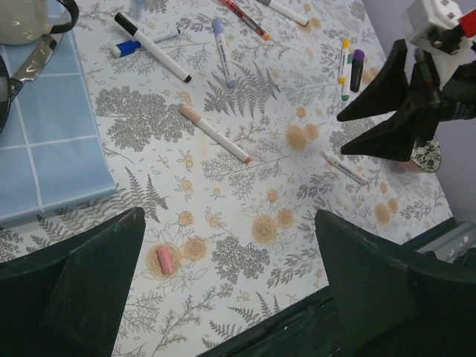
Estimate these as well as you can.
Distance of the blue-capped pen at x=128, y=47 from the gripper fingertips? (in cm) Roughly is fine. About 33 cm from the blue-capped pen at x=128, y=47.
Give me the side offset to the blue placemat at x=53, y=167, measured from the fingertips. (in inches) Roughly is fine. Should be 8 in to the left.
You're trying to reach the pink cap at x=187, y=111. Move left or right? That's left.
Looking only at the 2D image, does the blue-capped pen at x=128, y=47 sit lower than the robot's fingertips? No.
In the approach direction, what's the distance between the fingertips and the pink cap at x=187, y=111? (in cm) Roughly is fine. It's 25 cm.
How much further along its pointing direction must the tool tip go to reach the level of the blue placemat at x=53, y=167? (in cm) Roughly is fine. 13 cm more.
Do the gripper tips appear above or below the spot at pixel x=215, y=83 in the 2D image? The gripper tips appear below the spot at pixel x=215, y=83 in the 2D image.
